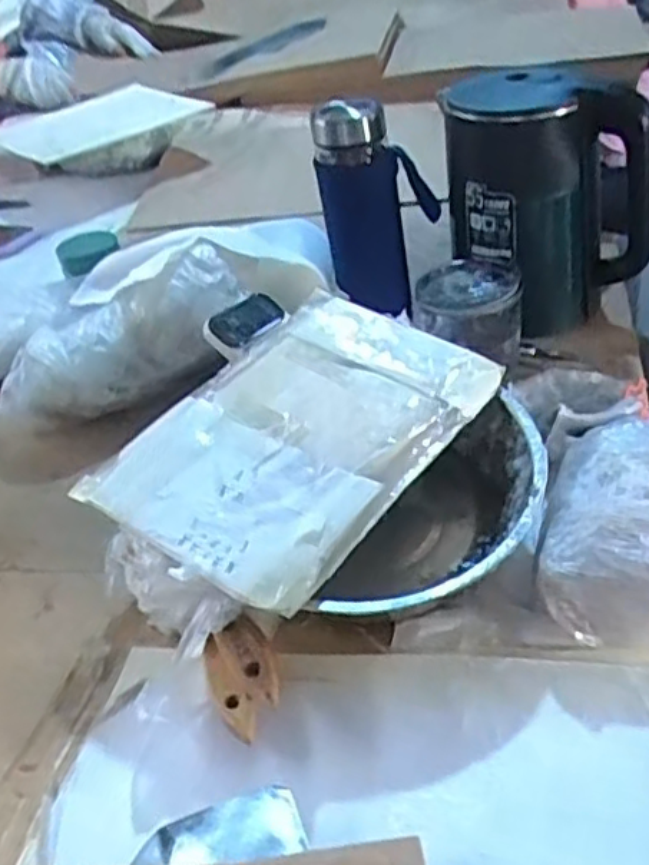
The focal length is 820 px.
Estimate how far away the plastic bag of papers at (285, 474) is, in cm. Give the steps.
Endpoints: (72, 496), (501, 367)
Real size ≈ 30.0 cm
Size in the image = √((501 - 72)² + (496 - 367)²) = 448 px
Depth = focal length × real size / size in the image = 820 × 30.0 / 448 = 54.9 cm
